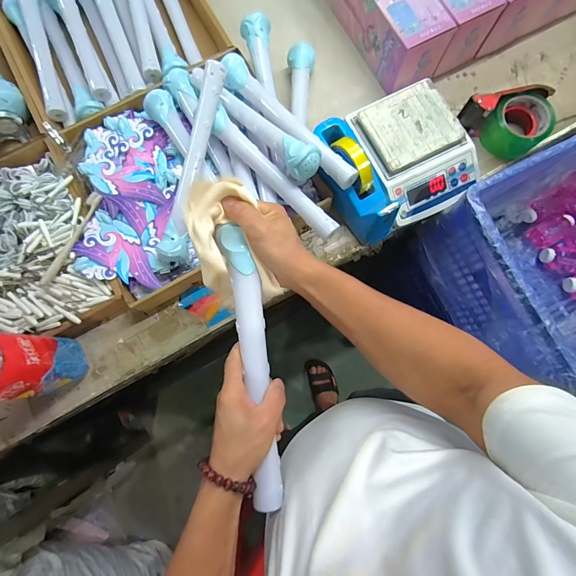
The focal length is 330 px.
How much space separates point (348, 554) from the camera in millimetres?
246

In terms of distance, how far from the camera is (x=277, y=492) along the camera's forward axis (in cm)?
34.6

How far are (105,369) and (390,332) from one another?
1.624 feet

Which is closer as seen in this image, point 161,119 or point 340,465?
point 340,465

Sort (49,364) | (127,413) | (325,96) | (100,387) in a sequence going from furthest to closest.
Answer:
(127,413)
(325,96)
(100,387)
(49,364)

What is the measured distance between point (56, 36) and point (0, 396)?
687 mm

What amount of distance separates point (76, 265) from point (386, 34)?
66.1 cm

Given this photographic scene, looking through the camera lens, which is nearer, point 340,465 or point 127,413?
point 340,465

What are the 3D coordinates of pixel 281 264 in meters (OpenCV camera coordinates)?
(-0.007, -0.025, 0.346)

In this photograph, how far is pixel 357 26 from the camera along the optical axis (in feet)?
2.068

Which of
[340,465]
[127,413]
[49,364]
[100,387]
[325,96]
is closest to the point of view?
[340,465]

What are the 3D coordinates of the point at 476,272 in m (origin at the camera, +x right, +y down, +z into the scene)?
(0.336, -0.028, 0.584)

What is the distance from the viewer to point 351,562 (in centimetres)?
24.1

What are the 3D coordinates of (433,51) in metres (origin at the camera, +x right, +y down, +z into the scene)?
(0.256, -0.416, 0.574)

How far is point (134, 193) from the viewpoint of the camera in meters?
0.570

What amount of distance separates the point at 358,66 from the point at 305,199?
36.3cm

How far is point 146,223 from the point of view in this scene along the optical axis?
57.1 cm

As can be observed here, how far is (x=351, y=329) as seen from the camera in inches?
13.54

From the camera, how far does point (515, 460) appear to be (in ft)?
0.727

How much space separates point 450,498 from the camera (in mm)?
237

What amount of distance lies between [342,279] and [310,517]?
22.5 cm

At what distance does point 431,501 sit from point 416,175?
47.6 cm

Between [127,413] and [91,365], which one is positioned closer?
[91,365]
